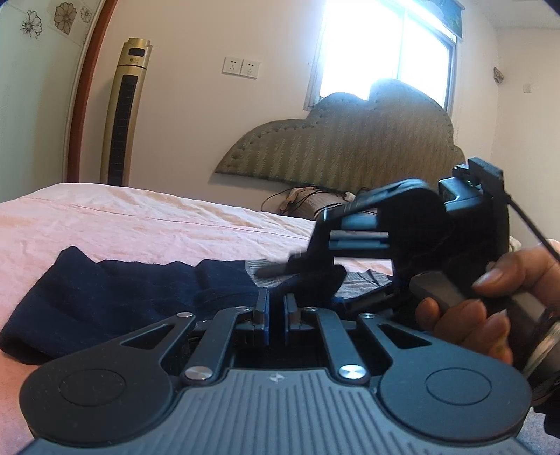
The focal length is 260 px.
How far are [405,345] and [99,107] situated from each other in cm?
135.5

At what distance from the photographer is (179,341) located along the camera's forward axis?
74 mm

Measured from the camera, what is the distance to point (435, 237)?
136mm

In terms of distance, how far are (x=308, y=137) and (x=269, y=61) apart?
42.9 centimetres

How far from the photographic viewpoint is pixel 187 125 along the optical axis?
3.488ft

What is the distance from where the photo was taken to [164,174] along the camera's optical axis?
1104 mm

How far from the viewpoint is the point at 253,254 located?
342 mm

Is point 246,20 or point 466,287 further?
point 246,20

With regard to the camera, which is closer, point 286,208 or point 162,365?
point 162,365

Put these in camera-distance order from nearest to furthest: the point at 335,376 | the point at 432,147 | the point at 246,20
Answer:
the point at 335,376, the point at 246,20, the point at 432,147

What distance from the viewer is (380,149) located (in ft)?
4.299

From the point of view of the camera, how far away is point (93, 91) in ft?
2.849

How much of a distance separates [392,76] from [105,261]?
1659 mm

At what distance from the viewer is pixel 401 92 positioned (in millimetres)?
1229

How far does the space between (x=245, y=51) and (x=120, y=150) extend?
2.380ft

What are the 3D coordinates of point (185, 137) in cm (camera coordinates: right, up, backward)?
(-40.9, 43.3, -107.7)

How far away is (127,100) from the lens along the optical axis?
77.3 cm

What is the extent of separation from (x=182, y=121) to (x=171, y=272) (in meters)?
1.020

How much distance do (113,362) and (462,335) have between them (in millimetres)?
148

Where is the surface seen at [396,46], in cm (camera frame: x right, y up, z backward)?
(74.6, 115.8, -118.0)

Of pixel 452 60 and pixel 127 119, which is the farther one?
pixel 452 60

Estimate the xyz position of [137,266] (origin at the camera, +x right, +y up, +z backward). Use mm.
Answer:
(-137, -33, -233)

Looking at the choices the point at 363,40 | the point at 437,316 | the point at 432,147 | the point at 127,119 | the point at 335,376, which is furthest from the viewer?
the point at 432,147
